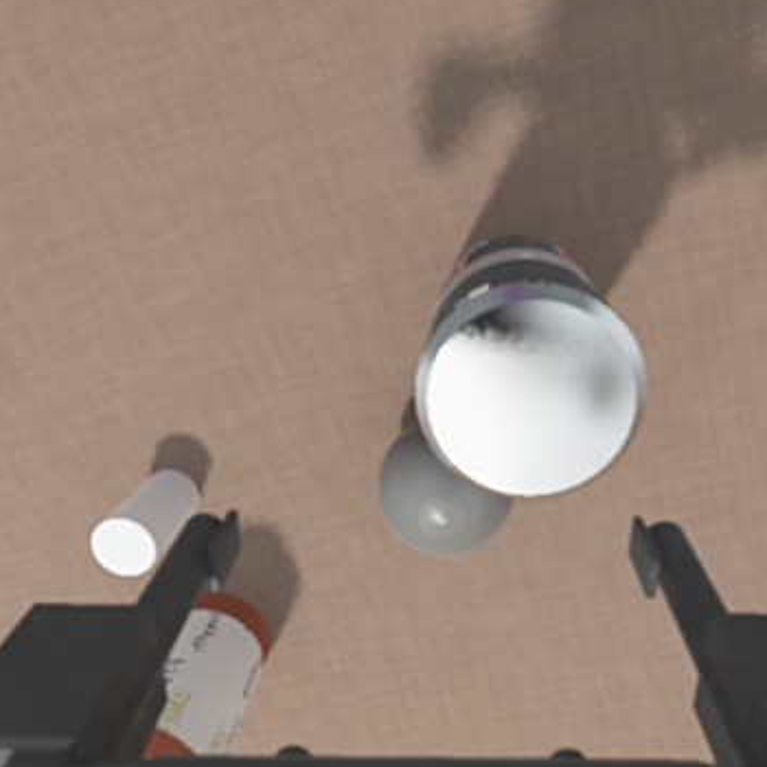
Prompt: Tell me whether the spot at pixel 77,546 is left or right of the end effector.
[A] right
[B] left
Response: B

Prompt: Compute the lateral displacement of the cylinder at pixel 145,522 from the center of the fingertips.
[A] 13 cm to the left
[B] 13 cm to the right
Response: A

Prompt: How far forward until the jaws are level with the spot at pixel 726,150?
[A] 30 cm
[B] 16 cm
[C] 57 cm
[D] 105 cm
Response: B

Prompt: If I'm looking through this camera, how far away is the can at pixel 529,373?
[A] 6 cm
[B] 11 cm
[C] 19 cm
Response: C

